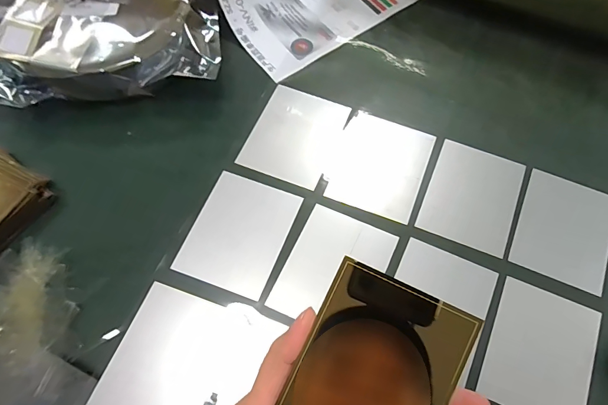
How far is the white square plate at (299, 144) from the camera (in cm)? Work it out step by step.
Endpoints: (255, 124), (334, 153)
True size: about 8.2 cm
Size in pixels = sqrt((334 - 255)^2 + (153 - 124)^2) = 84 px
Focal length: about 380 px
Depth = focal length * true size / size in pixels = 380 * 8.2 / 84 = 37.1 cm
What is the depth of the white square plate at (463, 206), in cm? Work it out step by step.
Endpoints: (490, 153), (459, 243)
True size: about 8.7 cm
Size in pixels = sqrt((490 - 459)^2 + (243 - 153)^2) = 95 px
Depth = focal length * true size / size in pixels = 380 * 8.7 / 95 = 34.8 cm
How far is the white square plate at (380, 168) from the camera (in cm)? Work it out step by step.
Endpoints: (330, 162), (417, 193)
True size: about 8.8 cm
Size in pixels = sqrt((417 - 330)^2 + (193 - 162)^2) = 92 px
Depth = focal length * true size / size in pixels = 380 * 8.8 / 92 = 36.3 cm
